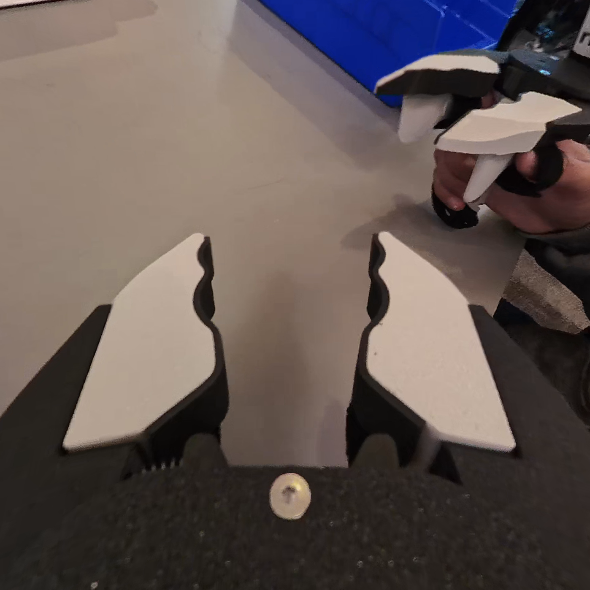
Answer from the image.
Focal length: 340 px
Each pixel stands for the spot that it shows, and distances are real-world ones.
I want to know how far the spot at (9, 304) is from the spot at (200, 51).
29.3 cm
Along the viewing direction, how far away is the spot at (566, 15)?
240.7 cm
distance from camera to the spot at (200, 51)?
32.0 cm
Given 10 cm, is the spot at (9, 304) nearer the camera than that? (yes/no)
no
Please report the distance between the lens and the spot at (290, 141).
29.8 cm
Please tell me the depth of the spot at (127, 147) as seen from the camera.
24.6 cm
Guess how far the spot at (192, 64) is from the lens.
30.7 cm
